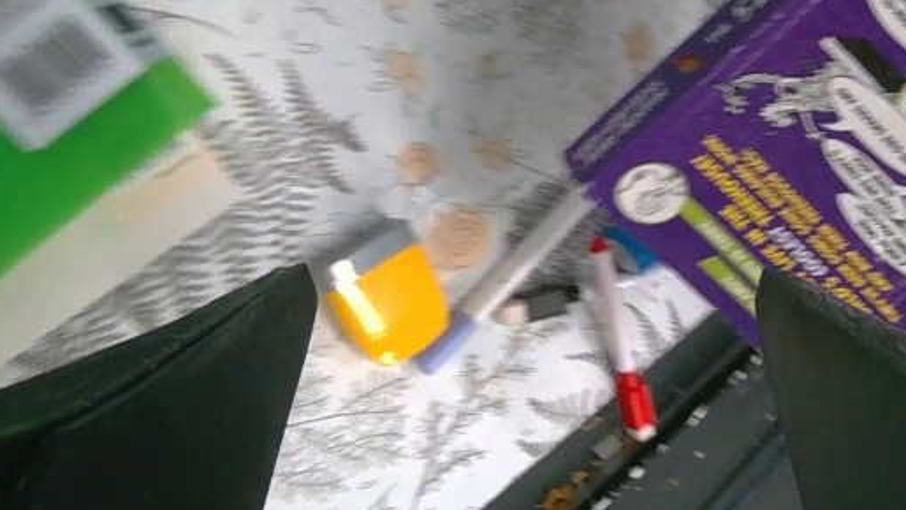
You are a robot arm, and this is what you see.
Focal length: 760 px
How far is the red pen seen at (634, 396) displaced sideways from the gripper fingers? Reply in plain English.
I'd say 4.9 cm to the right.
In the approach direction, what's the distance between the fingertips and the red pen seen at (634, 396)? Reply in plain English.
8.5 cm in the pointing direction.
